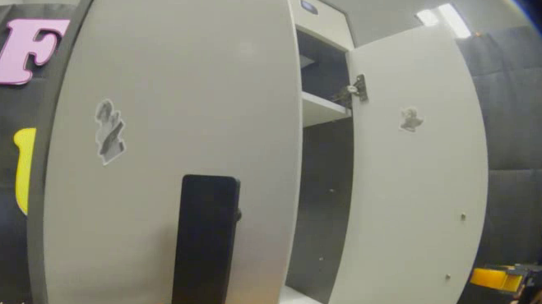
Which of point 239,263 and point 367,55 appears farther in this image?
point 367,55

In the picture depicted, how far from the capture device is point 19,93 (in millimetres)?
456

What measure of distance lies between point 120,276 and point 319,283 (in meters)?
0.48

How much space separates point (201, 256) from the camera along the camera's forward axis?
0.10m

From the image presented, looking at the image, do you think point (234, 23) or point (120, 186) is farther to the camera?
point (234, 23)

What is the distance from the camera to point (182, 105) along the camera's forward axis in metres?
0.15

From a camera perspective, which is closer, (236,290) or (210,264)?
(210,264)

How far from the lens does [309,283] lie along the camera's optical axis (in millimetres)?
507

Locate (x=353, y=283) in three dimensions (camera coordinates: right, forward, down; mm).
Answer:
(170, 413, 257)

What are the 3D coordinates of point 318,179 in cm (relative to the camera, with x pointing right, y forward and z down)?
(10.5, 56.1, 6.4)

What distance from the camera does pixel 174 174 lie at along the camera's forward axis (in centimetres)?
13.8

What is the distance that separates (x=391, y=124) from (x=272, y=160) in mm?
348

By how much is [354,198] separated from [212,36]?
0.41 metres

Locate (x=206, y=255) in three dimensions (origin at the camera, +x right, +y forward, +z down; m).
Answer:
(-0.025, 0.100, 0.049)

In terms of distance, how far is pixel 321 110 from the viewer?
504 millimetres

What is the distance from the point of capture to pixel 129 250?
0.398 ft

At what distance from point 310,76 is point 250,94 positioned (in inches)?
19.97

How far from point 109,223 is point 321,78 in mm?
572

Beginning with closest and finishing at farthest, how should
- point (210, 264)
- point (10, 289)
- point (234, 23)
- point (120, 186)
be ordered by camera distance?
1. point (210, 264)
2. point (120, 186)
3. point (234, 23)
4. point (10, 289)

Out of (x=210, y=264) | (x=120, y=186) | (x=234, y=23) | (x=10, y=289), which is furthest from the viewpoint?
(x=10, y=289)

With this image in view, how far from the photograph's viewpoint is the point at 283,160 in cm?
15.3

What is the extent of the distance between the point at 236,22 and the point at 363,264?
0.44 meters

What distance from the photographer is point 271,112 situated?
0.16 m
